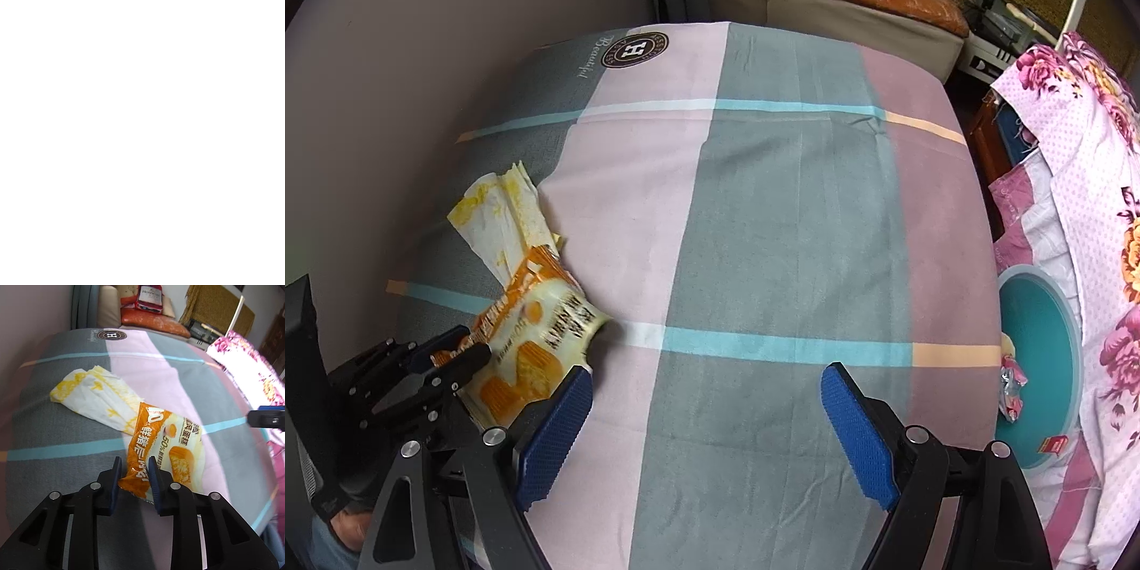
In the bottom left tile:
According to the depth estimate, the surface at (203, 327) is 1099mm from the camera.
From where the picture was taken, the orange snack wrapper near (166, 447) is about 142mm away.
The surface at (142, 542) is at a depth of 101mm.
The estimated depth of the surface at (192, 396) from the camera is 238mm.
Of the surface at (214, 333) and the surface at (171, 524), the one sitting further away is the surface at (214, 333).
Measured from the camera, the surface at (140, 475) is 115mm away.
